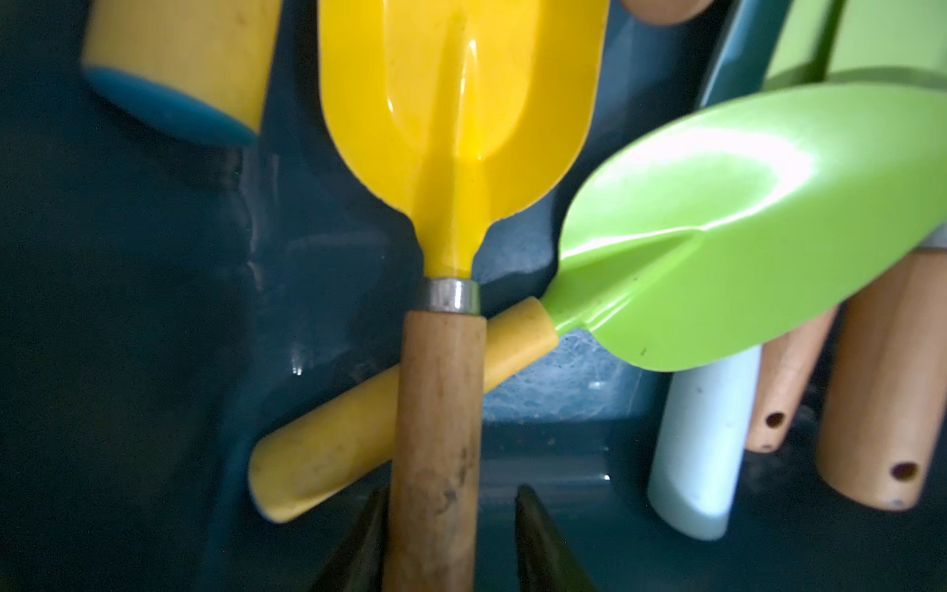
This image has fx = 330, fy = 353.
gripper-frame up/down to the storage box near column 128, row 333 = Up: 4.8 cm.
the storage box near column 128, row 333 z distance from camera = 7.1 cm.
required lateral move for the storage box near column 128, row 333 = Left.
